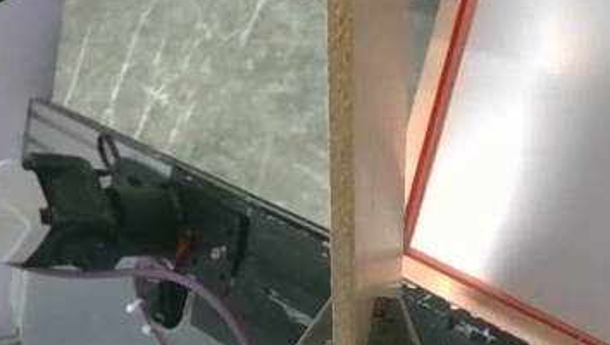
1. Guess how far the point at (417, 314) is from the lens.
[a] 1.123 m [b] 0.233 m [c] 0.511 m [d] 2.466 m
[c]
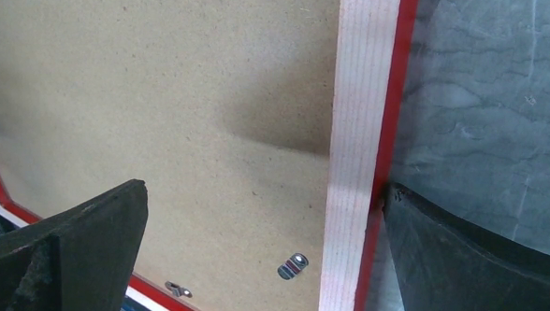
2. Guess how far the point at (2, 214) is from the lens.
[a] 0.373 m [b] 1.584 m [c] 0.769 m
[a]
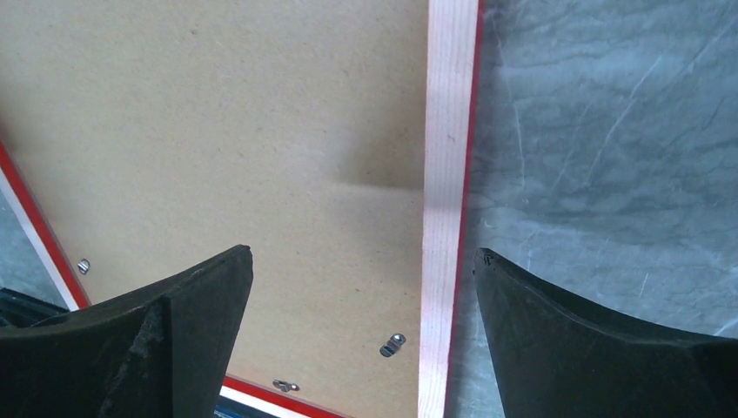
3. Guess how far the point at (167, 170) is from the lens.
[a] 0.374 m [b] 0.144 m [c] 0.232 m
[c]
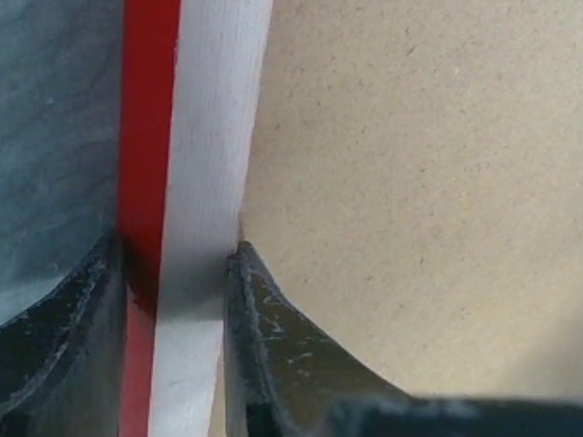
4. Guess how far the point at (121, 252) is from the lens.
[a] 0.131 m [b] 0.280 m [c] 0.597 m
[a]
